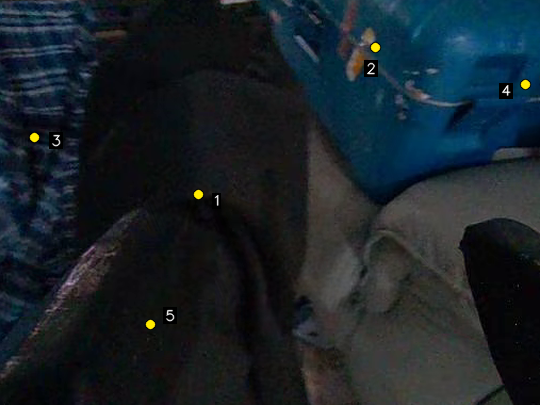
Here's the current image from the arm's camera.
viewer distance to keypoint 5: 8 centimetres
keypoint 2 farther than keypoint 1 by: 39 centimetres
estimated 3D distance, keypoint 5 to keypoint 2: 49 centimetres
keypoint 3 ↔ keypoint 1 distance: 21 centimetres
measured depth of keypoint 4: 46 centimetres
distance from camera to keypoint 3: 28 centimetres
